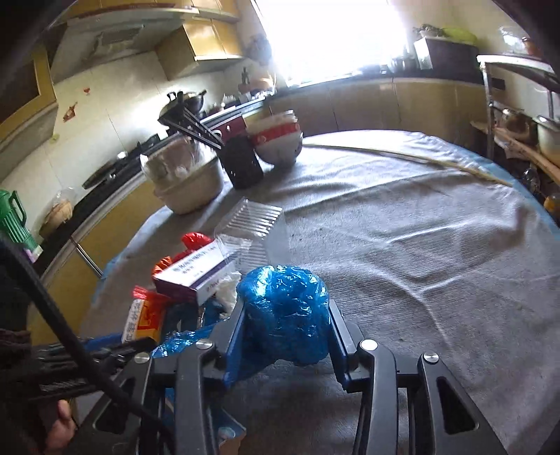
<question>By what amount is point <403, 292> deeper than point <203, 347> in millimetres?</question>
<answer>approximately 86 mm</answer>
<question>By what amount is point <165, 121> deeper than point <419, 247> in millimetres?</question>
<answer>approximately 743 mm</answer>
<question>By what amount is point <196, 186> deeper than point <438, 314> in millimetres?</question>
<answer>approximately 273 mm</answer>
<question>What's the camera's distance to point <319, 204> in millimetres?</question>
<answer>approximately 299 mm</answer>
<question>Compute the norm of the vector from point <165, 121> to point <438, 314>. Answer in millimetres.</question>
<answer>approximately 1358 mm</answer>
